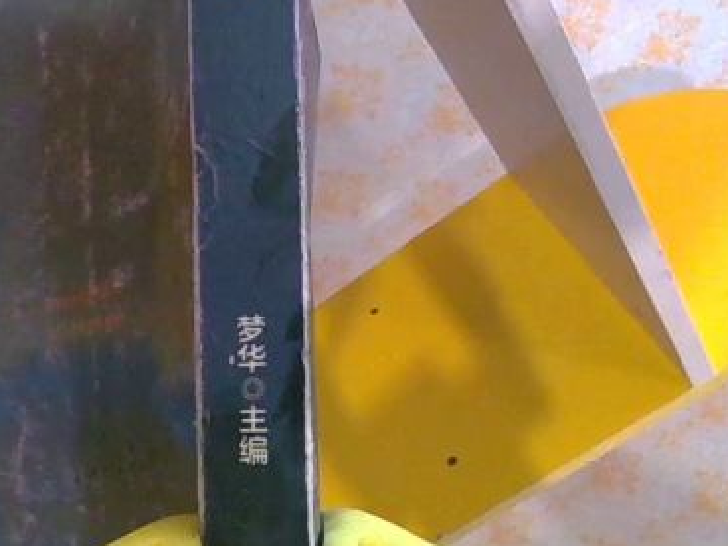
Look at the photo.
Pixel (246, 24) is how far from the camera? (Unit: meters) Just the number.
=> 0.085
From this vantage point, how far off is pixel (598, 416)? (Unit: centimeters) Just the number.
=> 42.1
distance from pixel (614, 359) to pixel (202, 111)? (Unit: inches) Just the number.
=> 15.2
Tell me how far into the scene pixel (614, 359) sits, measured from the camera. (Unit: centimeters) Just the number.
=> 43.4
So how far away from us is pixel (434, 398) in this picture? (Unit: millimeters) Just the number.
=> 476
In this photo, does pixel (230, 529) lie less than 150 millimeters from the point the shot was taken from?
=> Yes
